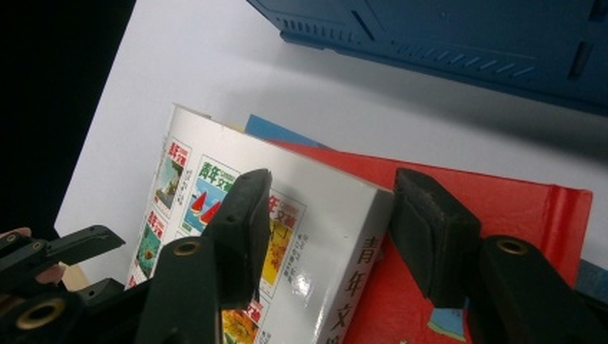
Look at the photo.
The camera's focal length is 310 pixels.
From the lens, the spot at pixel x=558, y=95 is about 12.1 cm away.
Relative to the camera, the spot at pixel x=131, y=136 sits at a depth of 31.5 cm.
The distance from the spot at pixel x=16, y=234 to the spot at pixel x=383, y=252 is 25.3 cm.
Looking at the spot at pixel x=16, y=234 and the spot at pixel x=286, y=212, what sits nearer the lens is the spot at pixel x=286, y=212.
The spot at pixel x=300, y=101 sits 20.3 cm from the camera.
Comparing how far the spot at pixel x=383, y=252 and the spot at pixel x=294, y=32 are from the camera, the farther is the spot at pixel x=294, y=32.
